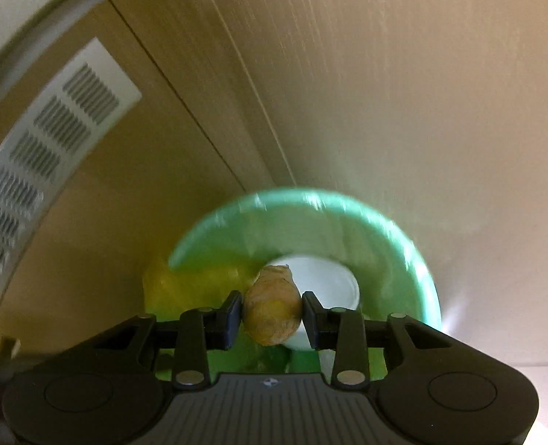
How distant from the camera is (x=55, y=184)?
192 mm

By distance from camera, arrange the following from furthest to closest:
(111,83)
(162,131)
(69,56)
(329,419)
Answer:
(162,131) → (111,83) → (69,56) → (329,419)

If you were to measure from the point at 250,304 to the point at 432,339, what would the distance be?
7.9 cm

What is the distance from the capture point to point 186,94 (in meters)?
0.250

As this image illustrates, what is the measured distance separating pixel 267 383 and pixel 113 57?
257 millimetres

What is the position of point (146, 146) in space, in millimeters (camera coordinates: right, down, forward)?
(-131, -80, 252)

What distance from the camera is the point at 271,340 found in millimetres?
116

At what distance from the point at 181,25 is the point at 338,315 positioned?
26.6 centimetres

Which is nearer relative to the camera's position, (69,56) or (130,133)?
(69,56)

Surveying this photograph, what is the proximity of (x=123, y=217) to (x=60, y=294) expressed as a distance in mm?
124

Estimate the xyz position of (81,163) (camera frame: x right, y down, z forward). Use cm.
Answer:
(-17.9, -5.8, 20.5)

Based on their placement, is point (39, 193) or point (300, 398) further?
point (39, 193)

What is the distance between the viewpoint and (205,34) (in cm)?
21.0

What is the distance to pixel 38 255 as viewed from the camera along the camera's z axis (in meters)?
0.201

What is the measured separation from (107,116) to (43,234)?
13.2 cm

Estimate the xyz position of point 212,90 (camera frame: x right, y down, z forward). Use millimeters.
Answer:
(-65, -142, 264)

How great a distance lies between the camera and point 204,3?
0.182 metres

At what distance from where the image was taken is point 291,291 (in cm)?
12.9

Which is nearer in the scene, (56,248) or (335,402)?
(335,402)

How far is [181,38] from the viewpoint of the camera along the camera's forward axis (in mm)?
206

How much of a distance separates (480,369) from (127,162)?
0.299 metres

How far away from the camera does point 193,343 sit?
71 mm

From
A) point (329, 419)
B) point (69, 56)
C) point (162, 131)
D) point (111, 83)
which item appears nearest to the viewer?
point (329, 419)
